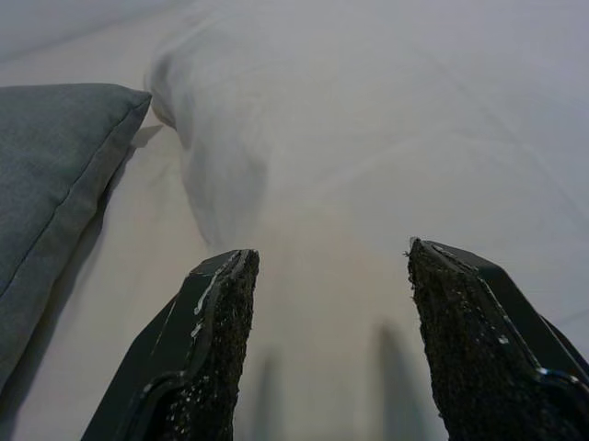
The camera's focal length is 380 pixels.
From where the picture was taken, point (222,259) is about 3.8 inches away.
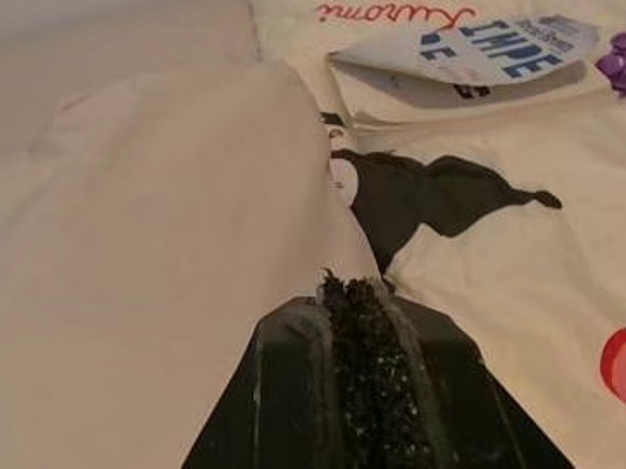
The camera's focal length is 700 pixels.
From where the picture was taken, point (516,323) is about 15.6 inches away.
